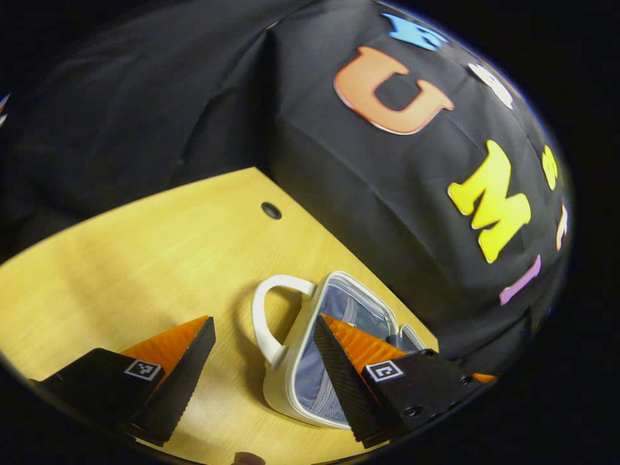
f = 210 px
### What's the camera's distance to the spot at <362, 306>?
A) 26.6 in B) 13.5 in
B

### distance camera the spot at <153, 128>
A) 7.8 in B) 12.9 in
B

### How far would I have to move to get from the wooden table @ <149, 271> to the spot at <183, 380> in a straight line?
A) 5.7 in B) 1.4 in C) 2.9 in
A

### Depth check: which is nearer the camera, the wooden table @ <149, 271> or the spot at <183, 380>?
A) the wooden table @ <149, 271> B) the spot at <183, 380>
B

### What's the camera's distance to the spot at <416, 199>?
A) 19.4 in B) 35.5 in C) 65.0 in
A

